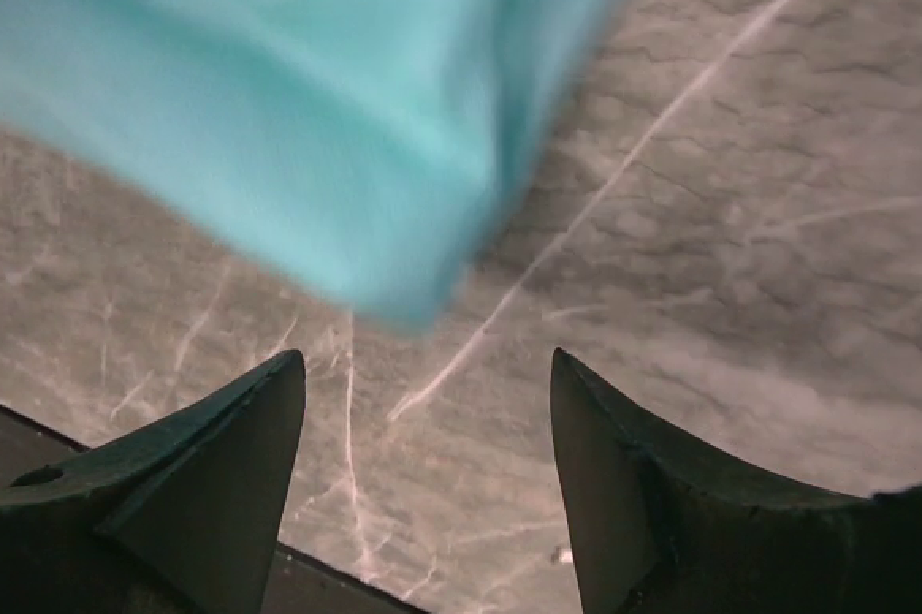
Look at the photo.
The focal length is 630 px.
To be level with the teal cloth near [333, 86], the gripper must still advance 2 inches.
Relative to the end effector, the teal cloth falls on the left.
